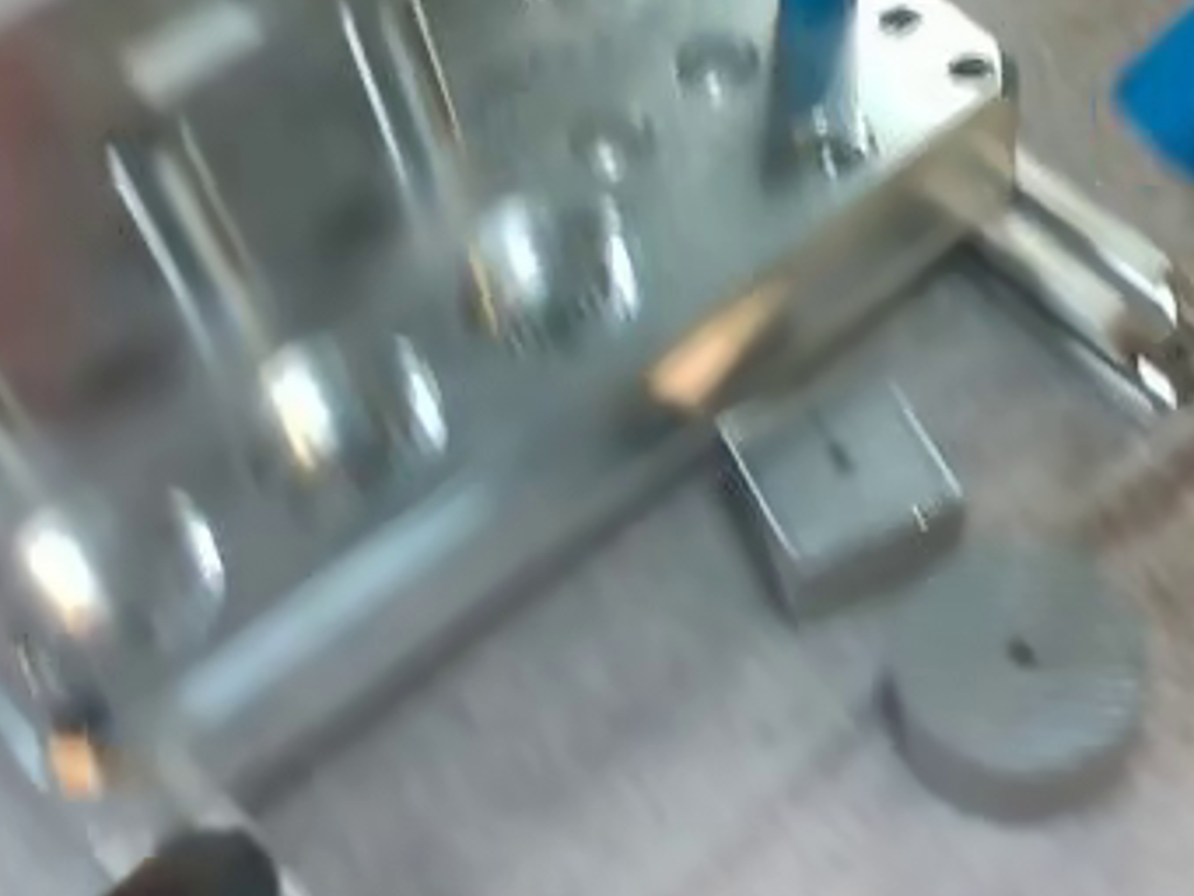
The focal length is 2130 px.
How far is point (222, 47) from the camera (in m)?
0.50
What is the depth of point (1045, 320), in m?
0.49
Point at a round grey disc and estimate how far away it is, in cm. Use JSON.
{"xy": [1013, 652], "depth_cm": 41.0}
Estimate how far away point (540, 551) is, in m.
0.44
